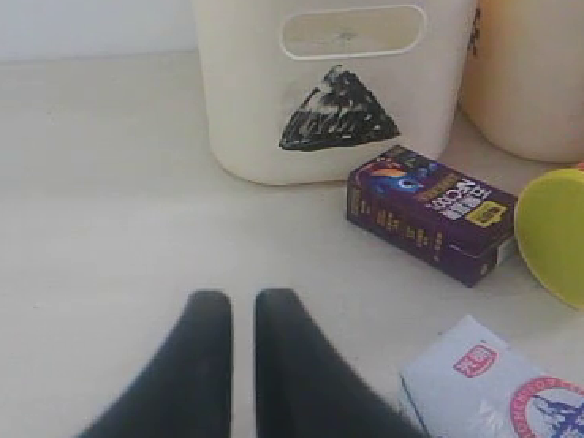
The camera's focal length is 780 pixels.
- depth reading for the purple carton @ (447, 217) (inches): 16
- physical length of the purple carton @ (447, 217) (inches): 4
